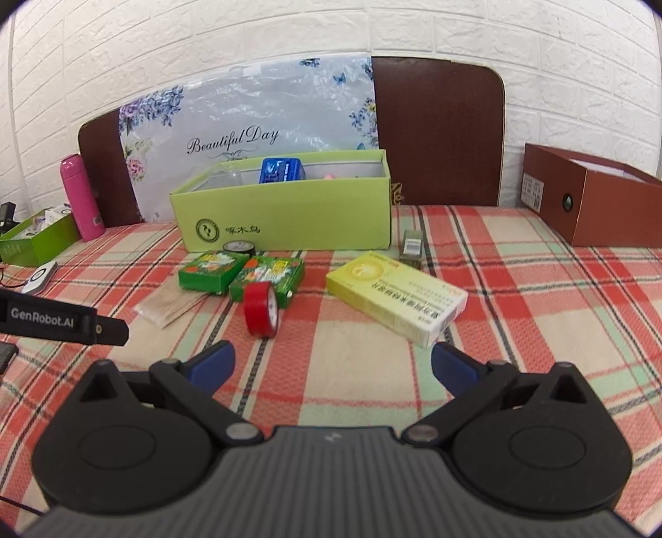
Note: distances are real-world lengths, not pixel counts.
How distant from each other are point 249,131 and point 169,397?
0.468m

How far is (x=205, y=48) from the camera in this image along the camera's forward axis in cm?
39.6

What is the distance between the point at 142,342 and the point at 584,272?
0.495m

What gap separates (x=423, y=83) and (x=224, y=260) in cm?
37.6

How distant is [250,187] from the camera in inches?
13.06

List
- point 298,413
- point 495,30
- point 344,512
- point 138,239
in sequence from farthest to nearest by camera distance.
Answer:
point 138,239, point 495,30, point 298,413, point 344,512

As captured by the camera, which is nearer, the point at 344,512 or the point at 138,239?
the point at 344,512

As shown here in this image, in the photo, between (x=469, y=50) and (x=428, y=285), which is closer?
(x=428, y=285)

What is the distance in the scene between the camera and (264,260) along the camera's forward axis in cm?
32.4

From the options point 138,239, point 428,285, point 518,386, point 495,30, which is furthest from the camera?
point 138,239

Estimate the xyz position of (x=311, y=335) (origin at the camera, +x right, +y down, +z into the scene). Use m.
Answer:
(-0.017, 0.056, 0.253)

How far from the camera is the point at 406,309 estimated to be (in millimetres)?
244

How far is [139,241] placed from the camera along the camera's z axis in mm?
456

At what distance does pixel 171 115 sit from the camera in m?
0.438

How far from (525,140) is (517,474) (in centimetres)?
55.4

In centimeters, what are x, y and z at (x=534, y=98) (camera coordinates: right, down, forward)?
(34.7, -29.2, 38.1)

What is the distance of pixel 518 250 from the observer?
332 millimetres

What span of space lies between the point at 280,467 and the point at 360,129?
1.522 feet

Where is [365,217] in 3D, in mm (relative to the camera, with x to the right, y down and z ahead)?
(37, -57, 337)

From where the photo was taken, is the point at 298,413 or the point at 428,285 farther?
the point at 428,285

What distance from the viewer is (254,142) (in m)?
0.459

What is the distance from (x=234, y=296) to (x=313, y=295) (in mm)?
78

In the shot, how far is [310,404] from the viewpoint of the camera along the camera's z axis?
195 mm
